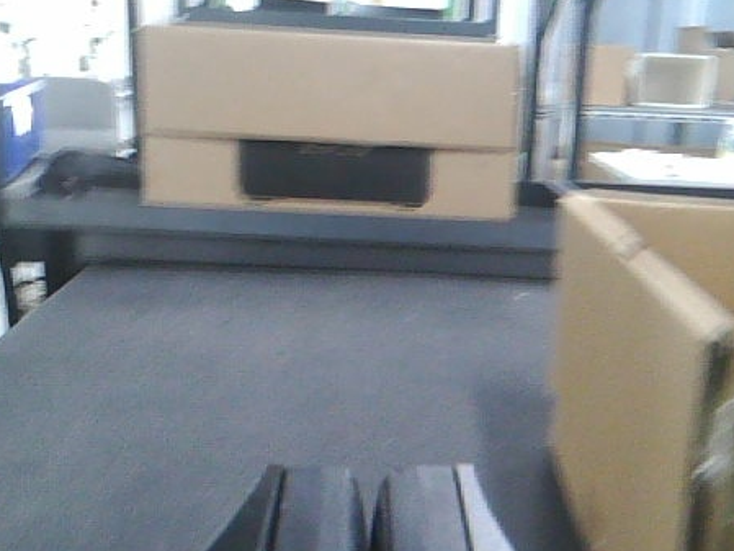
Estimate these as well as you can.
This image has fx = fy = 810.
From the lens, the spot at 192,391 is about 65.5 cm away.
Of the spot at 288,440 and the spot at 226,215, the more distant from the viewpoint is the spot at 226,215.
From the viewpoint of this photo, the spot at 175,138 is 95.2 cm away.
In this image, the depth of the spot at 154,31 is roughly 91.2 cm.
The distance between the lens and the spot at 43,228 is 101.1 cm.
